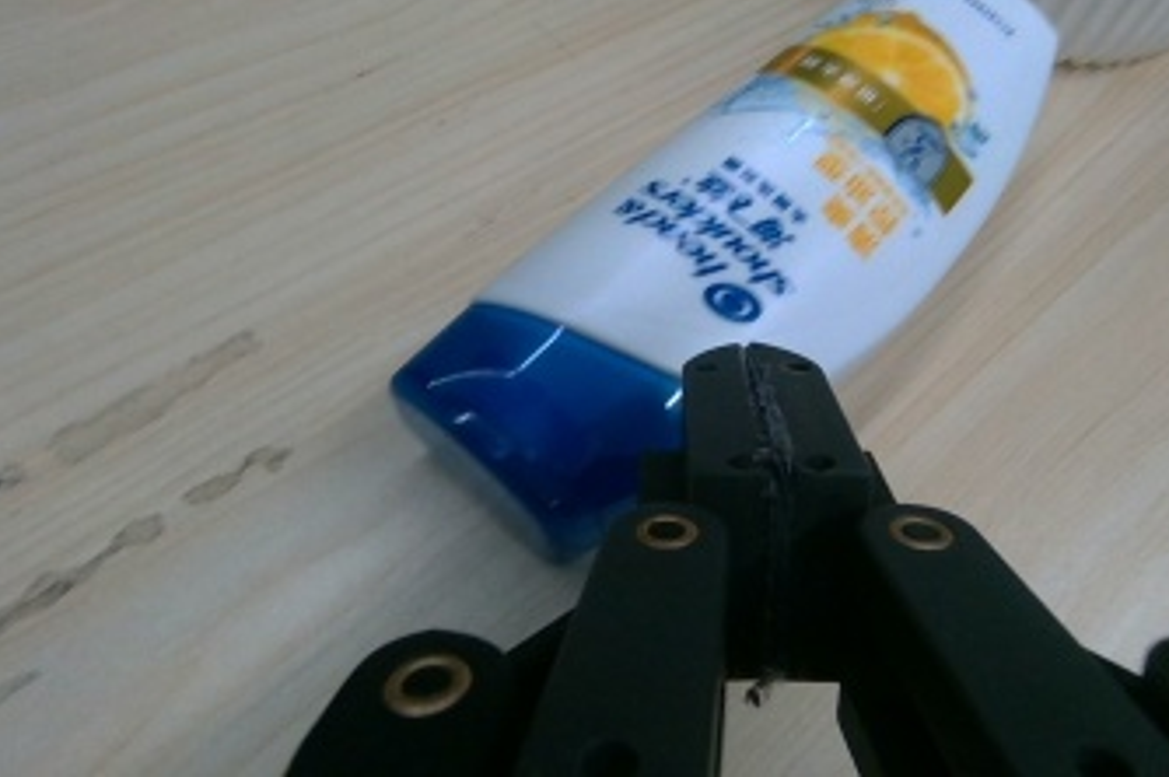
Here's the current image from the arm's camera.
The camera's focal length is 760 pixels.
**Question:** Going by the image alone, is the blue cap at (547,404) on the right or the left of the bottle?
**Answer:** left

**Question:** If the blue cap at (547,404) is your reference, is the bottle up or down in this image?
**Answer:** up

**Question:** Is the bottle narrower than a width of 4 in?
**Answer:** yes

